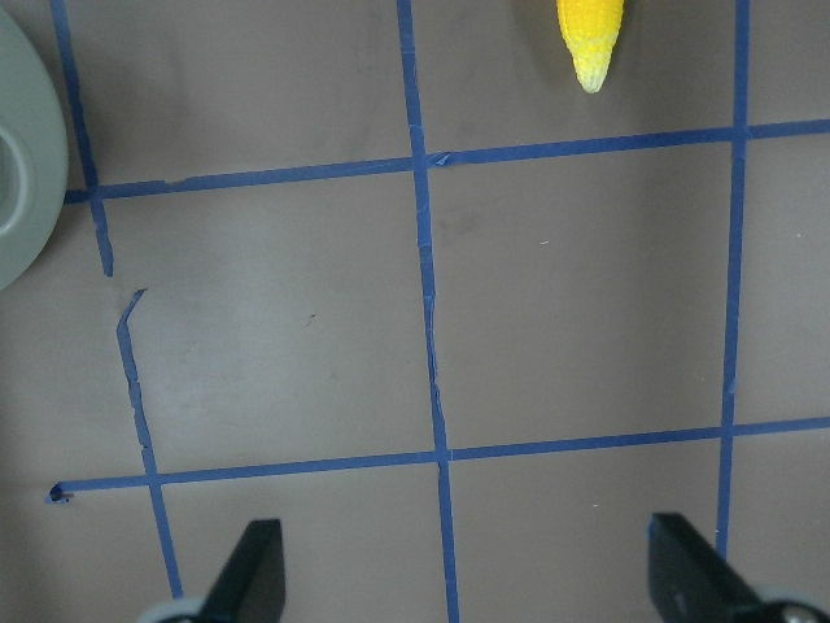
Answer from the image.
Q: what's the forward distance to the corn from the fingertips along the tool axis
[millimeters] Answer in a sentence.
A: Along the tool axis, the corn sits beyond the tool tip by 249 mm.
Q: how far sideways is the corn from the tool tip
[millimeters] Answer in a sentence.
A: The side-to-side move that centers the gripper on the corn is 96 mm right.
